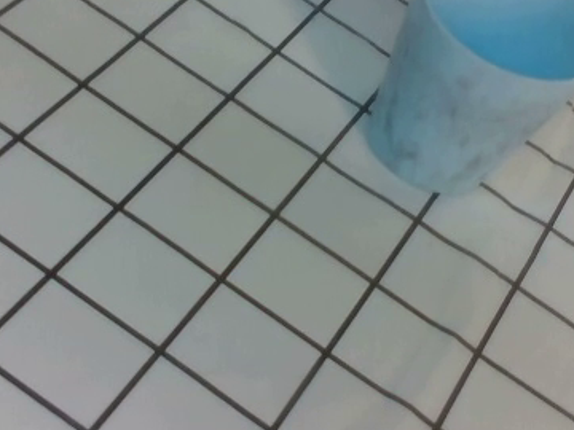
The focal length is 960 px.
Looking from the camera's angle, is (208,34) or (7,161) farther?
(208,34)

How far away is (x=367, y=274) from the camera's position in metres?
0.390

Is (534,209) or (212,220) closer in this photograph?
(212,220)

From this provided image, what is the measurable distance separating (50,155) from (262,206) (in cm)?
8.7

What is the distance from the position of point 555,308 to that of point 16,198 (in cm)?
22.4

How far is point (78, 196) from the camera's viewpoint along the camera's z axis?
1.219 feet

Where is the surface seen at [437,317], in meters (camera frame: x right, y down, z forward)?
(0.060, 0.041, 0.388)

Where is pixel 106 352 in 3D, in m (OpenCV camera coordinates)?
(-0.064, 0.049, 0.338)

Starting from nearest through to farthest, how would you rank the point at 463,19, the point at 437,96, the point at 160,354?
the point at 160,354 < the point at 437,96 < the point at 463,19

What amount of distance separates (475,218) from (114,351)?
17.3 centimetres

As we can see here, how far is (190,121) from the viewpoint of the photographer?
40.9 cm

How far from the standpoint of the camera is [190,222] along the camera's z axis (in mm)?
380

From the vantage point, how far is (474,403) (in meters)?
0.371

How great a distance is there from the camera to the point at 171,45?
431 millimetres

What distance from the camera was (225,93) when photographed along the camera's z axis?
1.390 ft

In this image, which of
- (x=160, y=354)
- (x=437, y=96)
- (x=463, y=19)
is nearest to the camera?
(x=160, y=354)

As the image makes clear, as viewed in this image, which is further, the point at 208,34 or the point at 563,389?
the point at 208,34

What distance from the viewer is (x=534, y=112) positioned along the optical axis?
1.209ft

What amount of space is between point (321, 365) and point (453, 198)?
0.110m

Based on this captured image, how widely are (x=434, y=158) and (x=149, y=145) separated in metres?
0.117

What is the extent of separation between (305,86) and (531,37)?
100 millimetres

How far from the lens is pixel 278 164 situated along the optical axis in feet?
1.344

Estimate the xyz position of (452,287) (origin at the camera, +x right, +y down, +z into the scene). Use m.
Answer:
(0.068, 0.030, 0.399)
